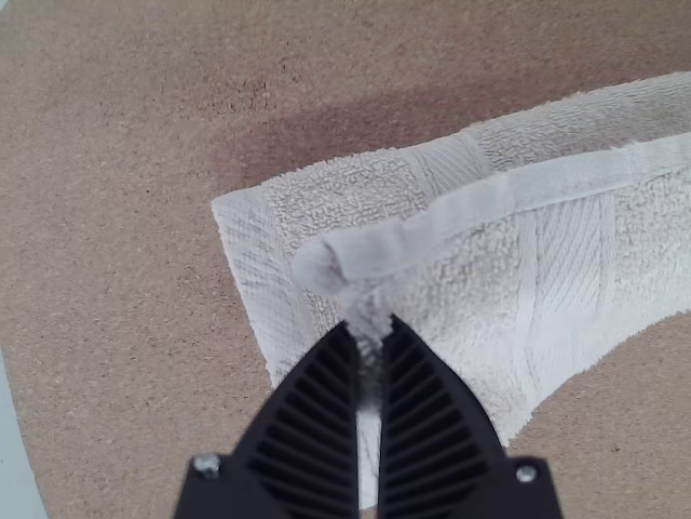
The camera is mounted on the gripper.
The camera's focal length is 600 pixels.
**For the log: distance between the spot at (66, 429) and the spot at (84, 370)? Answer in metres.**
0.026

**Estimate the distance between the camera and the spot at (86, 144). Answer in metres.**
0.209

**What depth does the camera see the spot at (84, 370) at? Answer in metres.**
0.196

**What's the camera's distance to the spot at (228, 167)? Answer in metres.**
0.210

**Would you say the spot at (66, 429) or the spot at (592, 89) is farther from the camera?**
spot at (592, 89)

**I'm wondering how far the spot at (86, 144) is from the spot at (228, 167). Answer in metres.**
0.063

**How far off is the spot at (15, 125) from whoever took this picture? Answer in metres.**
0.208

